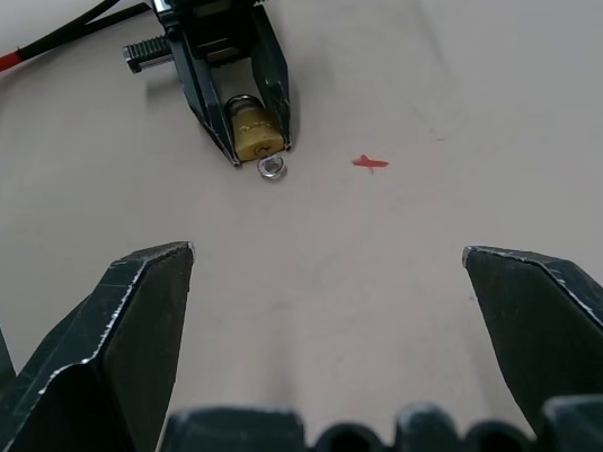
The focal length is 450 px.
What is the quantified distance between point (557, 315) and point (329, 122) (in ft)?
0.56

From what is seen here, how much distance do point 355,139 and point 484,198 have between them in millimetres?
67

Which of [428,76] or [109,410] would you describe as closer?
[109,410]

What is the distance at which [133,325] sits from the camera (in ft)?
0.22

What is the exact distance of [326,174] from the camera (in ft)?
0.69

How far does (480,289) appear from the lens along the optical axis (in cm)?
9.7

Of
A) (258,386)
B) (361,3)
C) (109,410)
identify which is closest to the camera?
(109,410)

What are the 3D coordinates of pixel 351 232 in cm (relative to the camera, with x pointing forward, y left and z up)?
(19.0, -2.1, -0.3)

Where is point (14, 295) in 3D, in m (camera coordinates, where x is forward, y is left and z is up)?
(0.186, 0.122, -0.030)

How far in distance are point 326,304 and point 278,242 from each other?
0.04 m

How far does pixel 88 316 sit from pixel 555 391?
2.90 inches

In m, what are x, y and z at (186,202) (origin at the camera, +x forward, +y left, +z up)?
(0.208, 0.054, 0.011)

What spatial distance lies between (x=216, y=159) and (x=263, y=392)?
0.12 m

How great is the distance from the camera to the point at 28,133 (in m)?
0.25

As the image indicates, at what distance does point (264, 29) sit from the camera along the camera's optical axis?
0.23m

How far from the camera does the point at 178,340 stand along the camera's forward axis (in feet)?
0.30

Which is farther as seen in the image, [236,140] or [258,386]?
[236,140]

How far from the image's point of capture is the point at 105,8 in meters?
0.30

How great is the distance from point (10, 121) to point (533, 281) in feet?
0.93

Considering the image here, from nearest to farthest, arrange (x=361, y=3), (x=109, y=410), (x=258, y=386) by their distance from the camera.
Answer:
(x=109, y=410) < (x=258, y=386) < (x=361, y=3)

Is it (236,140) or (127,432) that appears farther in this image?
(236,140)

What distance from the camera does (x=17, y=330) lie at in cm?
17.6

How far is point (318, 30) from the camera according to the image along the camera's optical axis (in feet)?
0.87
